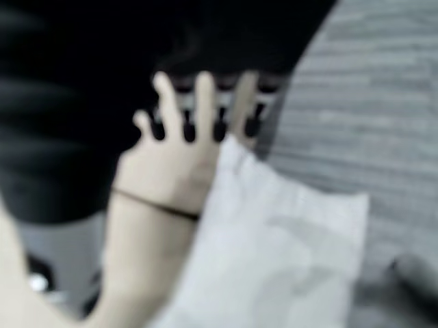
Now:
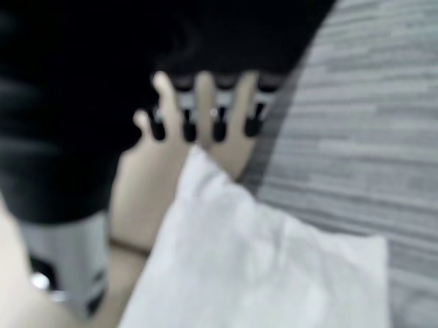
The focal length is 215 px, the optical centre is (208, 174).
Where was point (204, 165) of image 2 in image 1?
[236, 150]
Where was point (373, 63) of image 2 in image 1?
[370, 34]
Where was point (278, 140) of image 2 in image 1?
[282, 111]
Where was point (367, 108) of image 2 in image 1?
[362, 81]
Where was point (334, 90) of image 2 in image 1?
[334, 61]
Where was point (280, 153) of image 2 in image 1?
[285, 124]
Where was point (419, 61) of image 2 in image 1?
[411, 34]
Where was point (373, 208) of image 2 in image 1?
[361, 172]
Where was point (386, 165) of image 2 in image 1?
[374, 136]
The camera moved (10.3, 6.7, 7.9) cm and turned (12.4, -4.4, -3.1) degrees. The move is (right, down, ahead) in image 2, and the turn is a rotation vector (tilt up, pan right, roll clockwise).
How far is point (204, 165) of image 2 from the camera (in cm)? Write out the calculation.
Same point in image 1: (236, 150)
Lens distortion: small
With the camera's turn undone = (236, 150) rotated by (-12.4, 4.4, 3.1) degrees = (253, 199)
Parallax in x = 253 - 204 = 49 px
Pixels from centre = 253 - 208 = 45 px
Depth = (focal length * move right - pixels from centre * move ahead) / parallax = (215 * 10.3 - 45 * 7.9) / 49 = (2214.5 - 355.5) / 49 = 1859 / 49 = 37.9 cm
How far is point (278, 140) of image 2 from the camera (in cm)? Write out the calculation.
Same point in image 1: (282, 111)
Lens distortion: small
With the camera's turn undone = (282, 111) rotated by (-12.4, 4.4, 3.1) degrees = (300, 163)
Parallax in y = 163 - 140 = 23 px
Pixels from centre = 163 - 174 = -11 px
Depth = (focal length * move down - pixels from centre * move ahead) / parallax = (215 * 6.7 - (-11) * 7.9) / 23 = (1440.5 - (-86.9)) / 23 = 1527.4 / 23 = 66.4 cm
